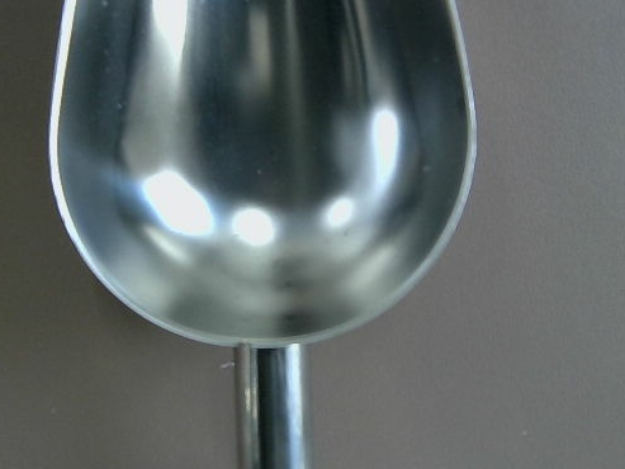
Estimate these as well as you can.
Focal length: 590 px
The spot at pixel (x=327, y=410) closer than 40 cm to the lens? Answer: yes
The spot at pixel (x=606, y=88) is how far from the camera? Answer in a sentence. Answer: It's roughly 17.6 cm from the lens.
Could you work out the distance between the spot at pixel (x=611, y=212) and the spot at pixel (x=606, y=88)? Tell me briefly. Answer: Roughly 3.8 cm.
